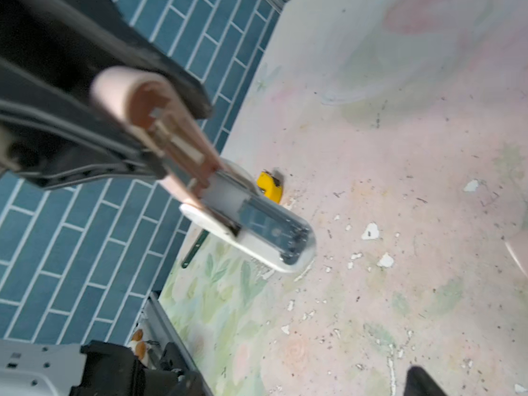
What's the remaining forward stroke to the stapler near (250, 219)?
About 57 mm.

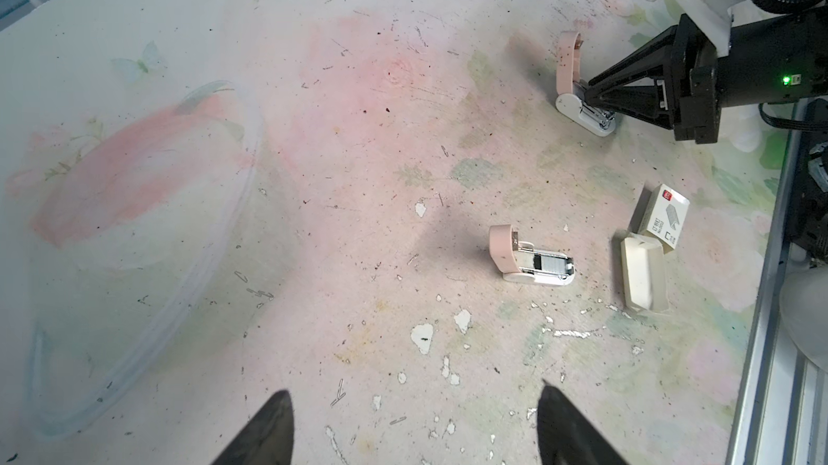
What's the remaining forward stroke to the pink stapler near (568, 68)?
About 290 mm.

